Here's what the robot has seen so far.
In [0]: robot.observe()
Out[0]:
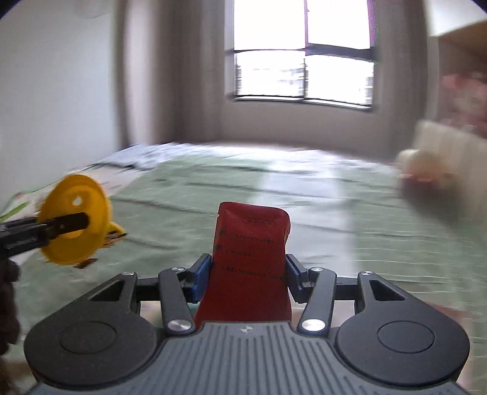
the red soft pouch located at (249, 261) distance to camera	12 cm
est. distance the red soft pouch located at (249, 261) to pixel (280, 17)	237 cm
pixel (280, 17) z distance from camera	159 cm
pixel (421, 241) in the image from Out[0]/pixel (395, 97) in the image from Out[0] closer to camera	Pixel (421, 241) in the image from Out[0]
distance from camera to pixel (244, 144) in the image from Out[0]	204 cm
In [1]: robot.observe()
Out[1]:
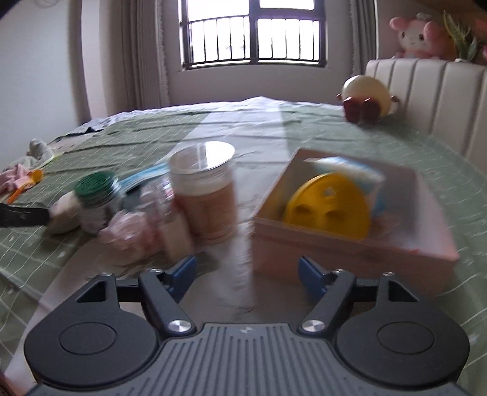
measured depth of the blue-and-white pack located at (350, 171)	21 cm
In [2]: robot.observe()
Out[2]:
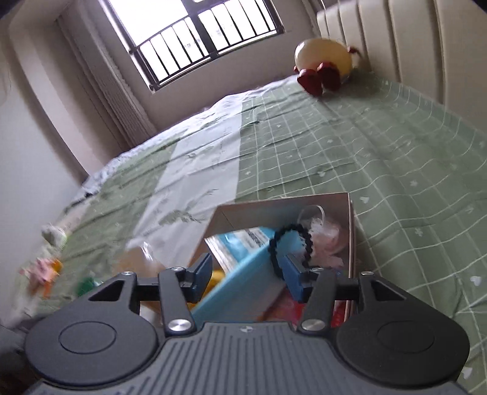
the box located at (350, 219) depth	23 cm
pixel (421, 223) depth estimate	24 cm
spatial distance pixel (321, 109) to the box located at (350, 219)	48 cm
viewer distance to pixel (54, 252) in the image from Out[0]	17 cm
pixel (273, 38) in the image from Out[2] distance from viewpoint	156 cm
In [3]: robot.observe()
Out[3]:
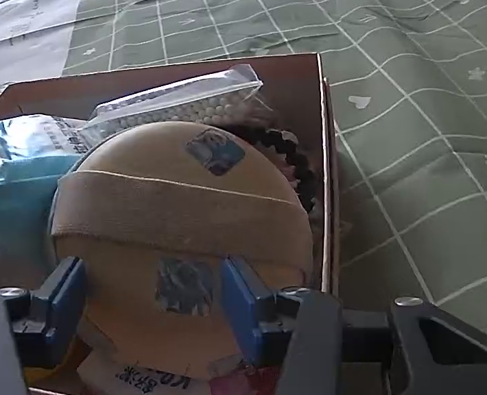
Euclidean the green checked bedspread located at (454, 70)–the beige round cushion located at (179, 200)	26 cm
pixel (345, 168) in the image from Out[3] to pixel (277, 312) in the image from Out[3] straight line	19 cm
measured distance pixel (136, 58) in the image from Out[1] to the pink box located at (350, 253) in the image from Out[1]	246 cm
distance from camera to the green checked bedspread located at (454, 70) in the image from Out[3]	34 cm
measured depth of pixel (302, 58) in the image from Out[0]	173 cm
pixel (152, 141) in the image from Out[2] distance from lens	124 cm
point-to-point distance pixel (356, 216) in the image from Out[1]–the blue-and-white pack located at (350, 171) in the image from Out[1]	5 cm
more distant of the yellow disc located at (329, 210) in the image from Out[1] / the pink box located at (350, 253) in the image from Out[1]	The yellow disc
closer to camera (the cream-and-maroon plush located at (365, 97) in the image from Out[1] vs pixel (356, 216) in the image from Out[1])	Pixel (356, 216) in the image from Out[1]
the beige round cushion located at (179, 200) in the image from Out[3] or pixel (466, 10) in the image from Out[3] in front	The beige round cushion located at (179, 200) in the image from Out[3]
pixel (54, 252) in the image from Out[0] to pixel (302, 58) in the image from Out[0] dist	223 cm
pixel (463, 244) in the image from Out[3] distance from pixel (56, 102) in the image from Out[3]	23 cm
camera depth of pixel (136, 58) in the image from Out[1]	171 cm
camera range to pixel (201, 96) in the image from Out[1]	199 cm
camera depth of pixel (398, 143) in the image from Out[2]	36 cm
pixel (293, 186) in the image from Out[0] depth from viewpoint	83 cm
